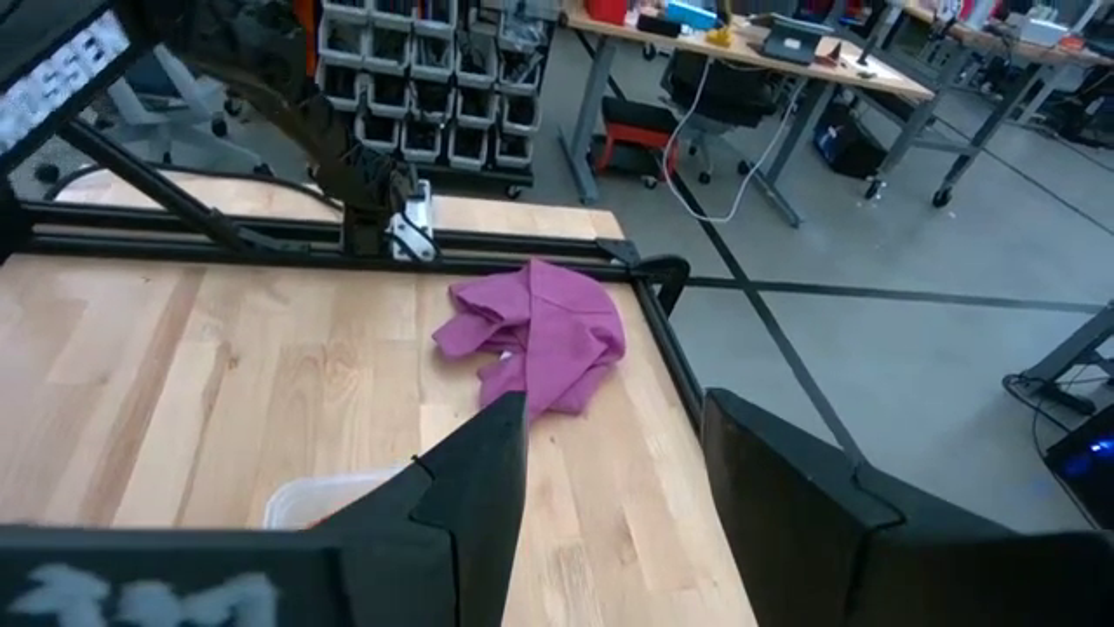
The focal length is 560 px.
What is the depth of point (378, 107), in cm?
219.4
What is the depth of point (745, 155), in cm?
342.8
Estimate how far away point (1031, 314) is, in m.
2.869
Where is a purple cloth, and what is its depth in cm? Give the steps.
Position in the image: (535, 316)
Edge pixels: (456, 315), (610, 366)
Span in pixels = sqrt((610 - 456)^2 + (366 - 315)^2) = 162 px
Physical span: about 18.7 cm
Depth = focal length * physical span / span in pixels = 560 * 18.7 / 162 = 64.6 cm
